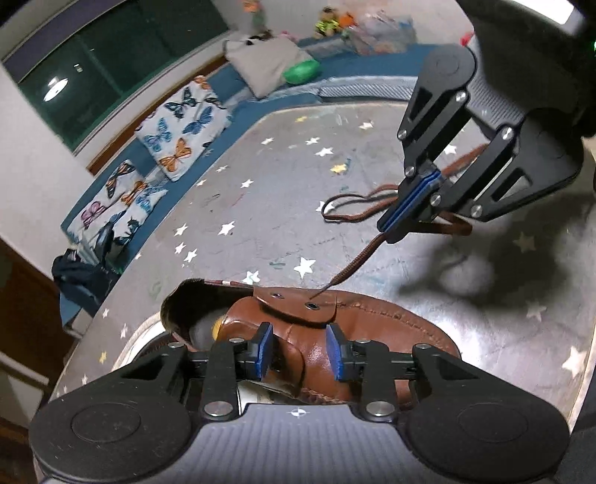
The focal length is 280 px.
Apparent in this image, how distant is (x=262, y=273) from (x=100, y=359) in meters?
0.353

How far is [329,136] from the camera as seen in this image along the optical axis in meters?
0.434

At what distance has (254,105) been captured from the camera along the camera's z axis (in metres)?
1.722

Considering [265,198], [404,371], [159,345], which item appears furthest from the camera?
[265,198]

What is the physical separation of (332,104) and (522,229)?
0.453 metres

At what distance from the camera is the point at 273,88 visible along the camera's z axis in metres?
1.728

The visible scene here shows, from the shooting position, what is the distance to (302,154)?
17.09 inches

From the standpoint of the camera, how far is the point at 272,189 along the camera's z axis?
1.342 feet

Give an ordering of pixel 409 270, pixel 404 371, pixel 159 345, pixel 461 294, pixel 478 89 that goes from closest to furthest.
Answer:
pixel 404 371 → pixel 478 89 → pixel 461 294 → pixel 409 270 → pixel 159 345

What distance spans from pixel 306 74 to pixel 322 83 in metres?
0.210

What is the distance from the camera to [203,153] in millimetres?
1564

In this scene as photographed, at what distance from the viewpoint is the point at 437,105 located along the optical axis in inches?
5.57

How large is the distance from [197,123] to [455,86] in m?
1.779

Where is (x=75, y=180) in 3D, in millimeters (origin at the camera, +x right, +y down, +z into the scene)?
(-1503, -552, 1345)

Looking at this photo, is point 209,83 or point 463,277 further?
point 209,83

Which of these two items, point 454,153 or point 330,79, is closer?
point 454,153

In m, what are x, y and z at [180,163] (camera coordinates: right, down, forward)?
(-0.730, -0.607, 1.523)

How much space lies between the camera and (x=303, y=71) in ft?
5.066

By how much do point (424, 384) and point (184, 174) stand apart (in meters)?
1.705

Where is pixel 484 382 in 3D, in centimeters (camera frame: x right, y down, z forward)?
(5.3, 3.4, 6.0)

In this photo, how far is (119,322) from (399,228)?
1.515ft

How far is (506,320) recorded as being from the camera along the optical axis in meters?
0.173

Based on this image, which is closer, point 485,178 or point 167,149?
point 485,178
